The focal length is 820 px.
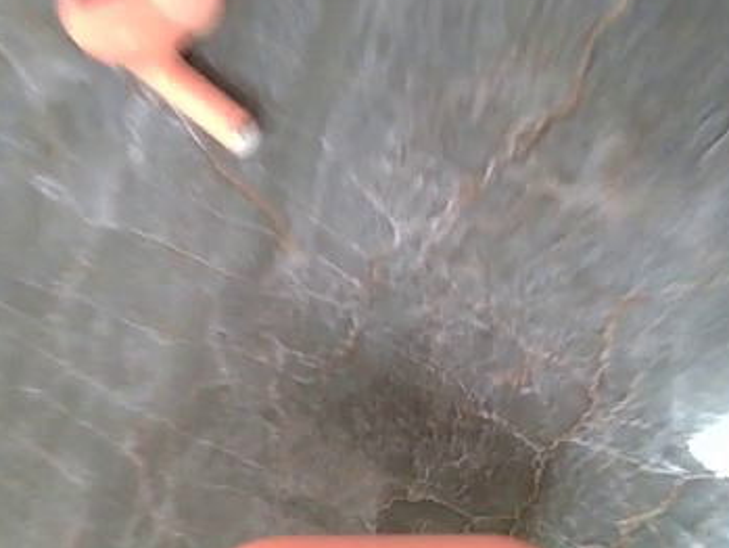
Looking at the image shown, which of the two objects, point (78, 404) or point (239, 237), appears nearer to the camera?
point (239, 237)

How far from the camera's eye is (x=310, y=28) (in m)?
0.119

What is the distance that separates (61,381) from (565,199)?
0.406ft

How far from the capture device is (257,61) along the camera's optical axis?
12.5 cm

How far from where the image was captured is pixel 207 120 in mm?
127

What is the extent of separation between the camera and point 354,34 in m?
0.117

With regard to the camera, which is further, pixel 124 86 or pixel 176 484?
pixel 176 484

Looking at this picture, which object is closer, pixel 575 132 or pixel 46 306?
pixel 575 132

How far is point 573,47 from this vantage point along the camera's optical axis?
10.5 centimetres

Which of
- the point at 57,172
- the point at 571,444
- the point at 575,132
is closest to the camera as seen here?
the point at 575,132

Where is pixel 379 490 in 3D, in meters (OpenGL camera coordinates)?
(0.003, -0.042, -0.158)

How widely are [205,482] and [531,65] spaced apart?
11.7 cm

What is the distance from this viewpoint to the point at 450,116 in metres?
0.116

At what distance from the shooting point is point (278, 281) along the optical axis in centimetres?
14.4

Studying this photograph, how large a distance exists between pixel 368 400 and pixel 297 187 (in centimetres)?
4.1

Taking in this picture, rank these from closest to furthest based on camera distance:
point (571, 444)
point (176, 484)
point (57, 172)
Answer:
point (571, 444) → point (57, 172) → point (176, 484)

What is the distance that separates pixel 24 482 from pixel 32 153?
0.325ft

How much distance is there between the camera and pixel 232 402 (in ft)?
0.536

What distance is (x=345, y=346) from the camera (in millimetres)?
144

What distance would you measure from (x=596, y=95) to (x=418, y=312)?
0.046 metres

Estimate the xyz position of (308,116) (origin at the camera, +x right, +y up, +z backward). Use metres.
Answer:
(-0.008, 0.024, -0.126)

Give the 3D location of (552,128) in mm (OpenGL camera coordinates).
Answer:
(25, 19, -111)

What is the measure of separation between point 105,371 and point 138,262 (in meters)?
0.033
